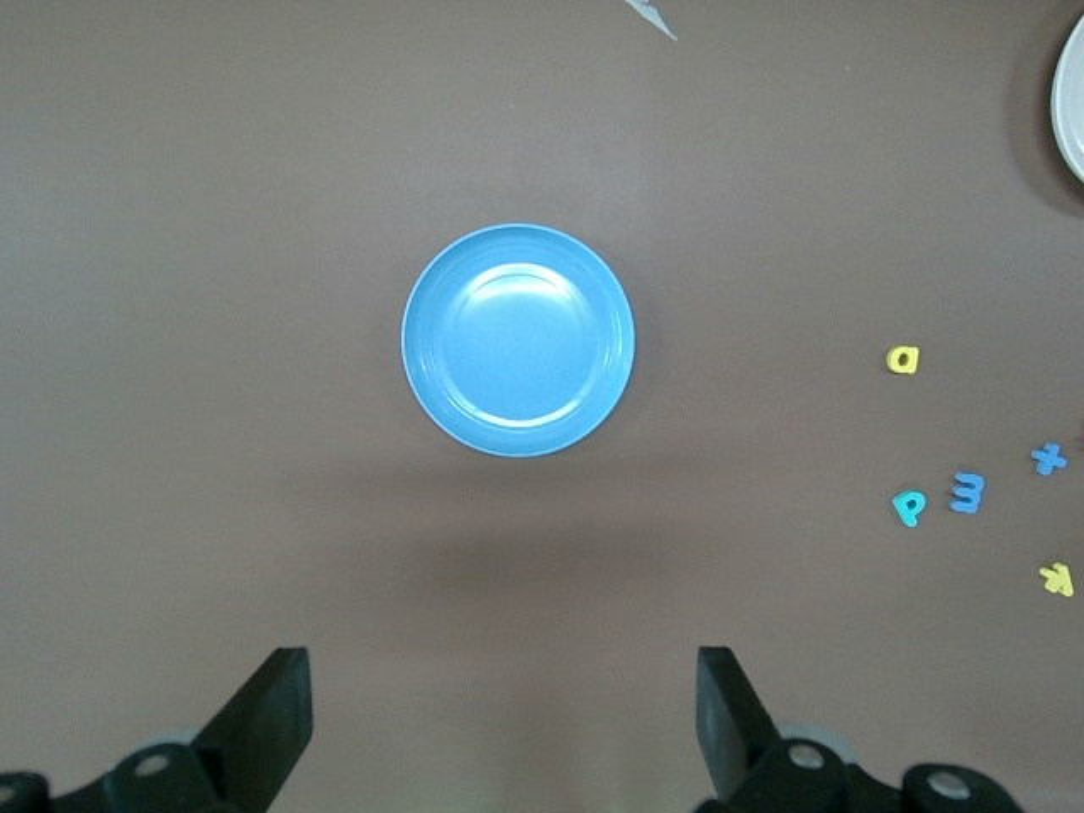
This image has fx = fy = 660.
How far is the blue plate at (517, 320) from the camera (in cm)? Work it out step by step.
Physical size ≈ 19.6 cm
Opposite edges: (518, 224), (518, 456)
Size in pixels = 456 − 224 = 232 px
Depth = focal length × physical size ÷ size in pixels = 660 × 19.6 ÷ 232 = 55.8 cm
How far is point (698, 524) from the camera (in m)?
0.609
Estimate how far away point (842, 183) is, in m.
0.565
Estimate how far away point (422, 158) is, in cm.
55.3
